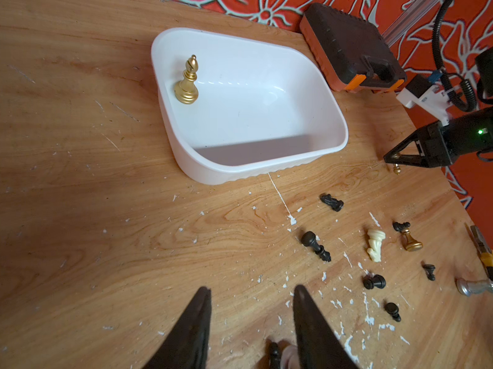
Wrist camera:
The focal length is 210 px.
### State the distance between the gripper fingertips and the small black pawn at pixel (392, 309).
292 millimeters

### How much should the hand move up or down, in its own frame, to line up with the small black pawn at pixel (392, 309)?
down by 188 millimeters

